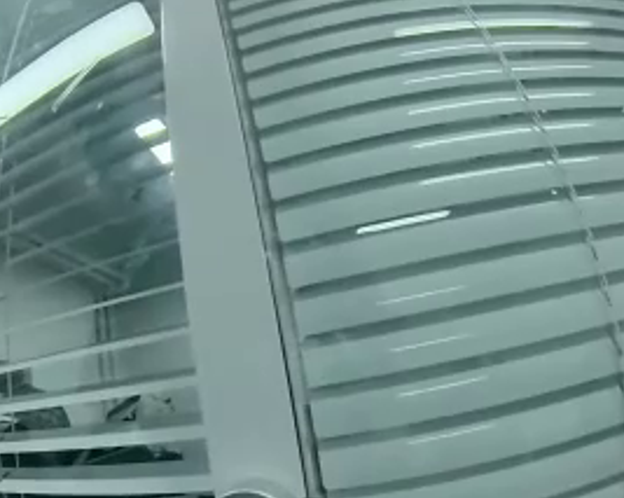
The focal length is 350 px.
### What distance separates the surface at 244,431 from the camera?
around 11.0 cm

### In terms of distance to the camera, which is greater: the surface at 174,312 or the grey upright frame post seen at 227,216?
the surface at 174,312

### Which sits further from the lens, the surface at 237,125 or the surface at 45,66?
the surface at 45,66

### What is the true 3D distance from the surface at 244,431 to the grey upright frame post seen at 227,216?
around 8.3 cm

